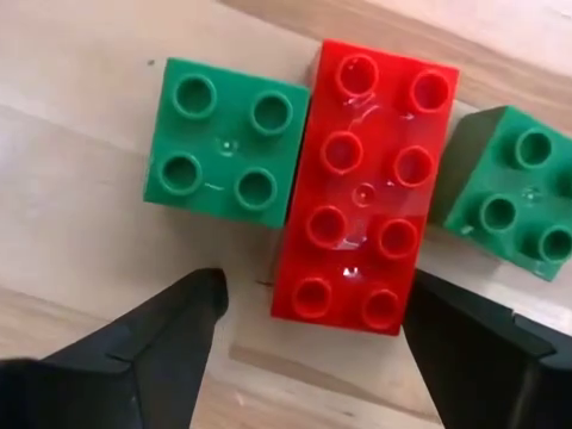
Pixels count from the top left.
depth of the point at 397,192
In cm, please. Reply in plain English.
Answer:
Depth: 8.3 centimetres.
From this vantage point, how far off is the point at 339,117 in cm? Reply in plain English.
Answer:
8.0 centimetres or so.
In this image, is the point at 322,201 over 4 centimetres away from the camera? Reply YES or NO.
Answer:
YES
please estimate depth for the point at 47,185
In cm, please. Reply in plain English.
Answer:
Approximately 9.6 centimetres.
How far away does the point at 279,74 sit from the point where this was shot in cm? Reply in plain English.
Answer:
I'd say 9.9 centimetres.
